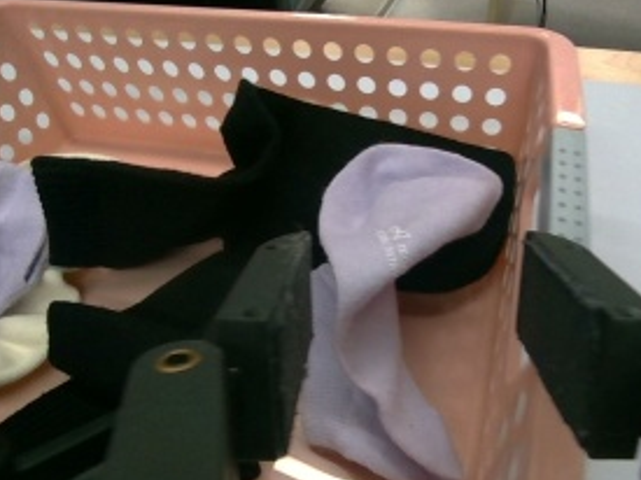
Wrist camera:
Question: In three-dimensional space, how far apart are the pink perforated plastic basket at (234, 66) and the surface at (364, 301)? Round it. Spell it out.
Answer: sixteen centimetres

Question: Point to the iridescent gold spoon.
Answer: not in the image

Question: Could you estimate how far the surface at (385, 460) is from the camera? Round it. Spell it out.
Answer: seventeen centimetres

